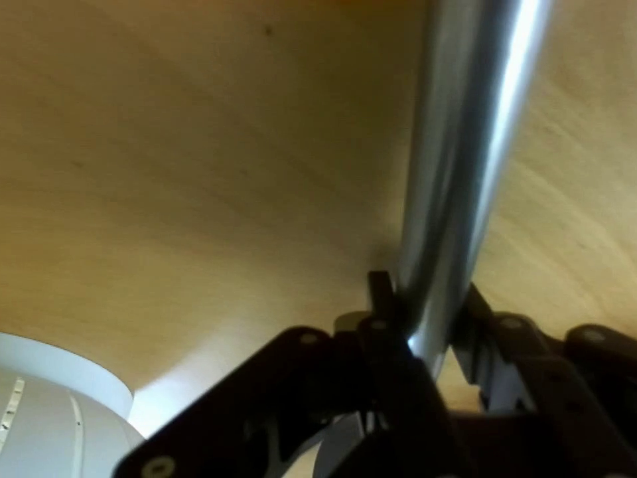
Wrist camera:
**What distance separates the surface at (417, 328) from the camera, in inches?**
5.6 inches

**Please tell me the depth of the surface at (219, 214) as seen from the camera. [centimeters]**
15.9 centimeters

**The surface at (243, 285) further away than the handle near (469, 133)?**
yes

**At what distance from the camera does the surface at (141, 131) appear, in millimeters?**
134 millimeters

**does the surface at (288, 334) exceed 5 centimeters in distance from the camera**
yes

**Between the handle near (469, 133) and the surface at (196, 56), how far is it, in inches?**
2.6 inches

